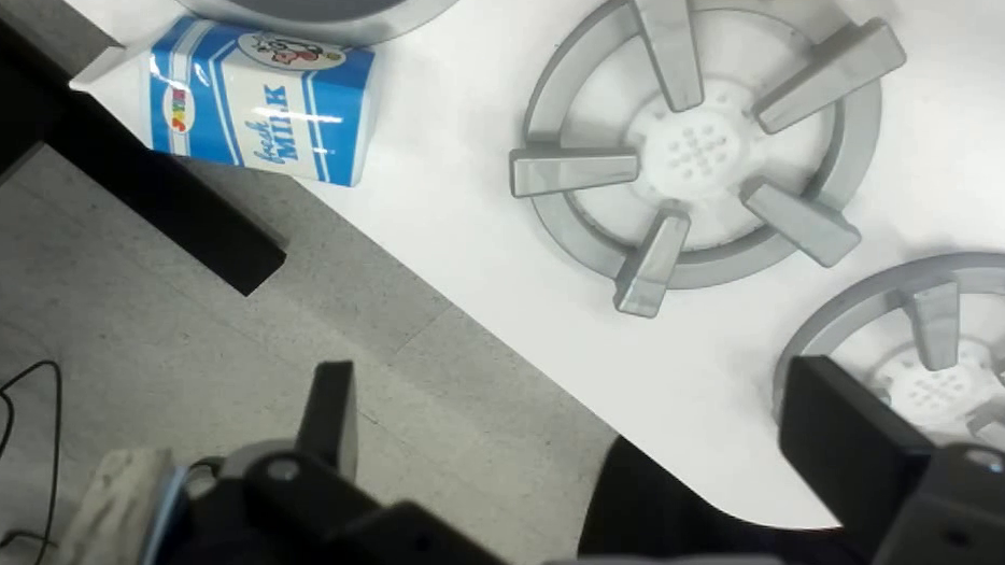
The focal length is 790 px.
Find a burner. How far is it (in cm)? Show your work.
Pixel: (682, 193)
Endpoints: (531, 103), (858, 184)
Span in the image = sqrt((858 - 531)^2 + (184 - 103)^2) = 337 px
Actual span: about 13.2 cm
Distance from the camera = focal length * actual span / span in the image = 790 * 13.2 / 337 = 30.9 cm
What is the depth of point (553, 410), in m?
1.030
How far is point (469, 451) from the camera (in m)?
1.088
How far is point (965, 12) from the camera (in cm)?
27.8
